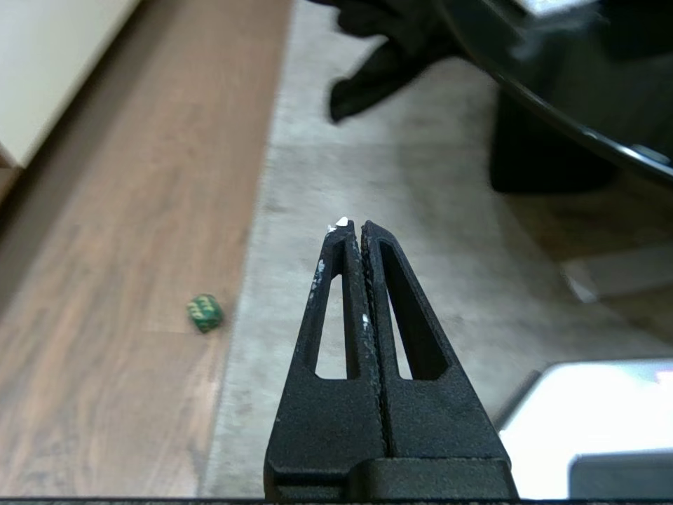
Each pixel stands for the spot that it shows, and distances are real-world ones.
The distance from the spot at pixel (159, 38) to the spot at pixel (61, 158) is 0.50 m.
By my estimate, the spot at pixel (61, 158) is 1.05 m from the camera.
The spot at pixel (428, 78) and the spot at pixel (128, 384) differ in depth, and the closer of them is the spot at pixel (128, 384).
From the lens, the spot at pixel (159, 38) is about 1.32 m away.
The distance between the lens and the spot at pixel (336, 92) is 1.06 m.
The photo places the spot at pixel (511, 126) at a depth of 0.79 m.
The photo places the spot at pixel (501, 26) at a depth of 0.54 m.
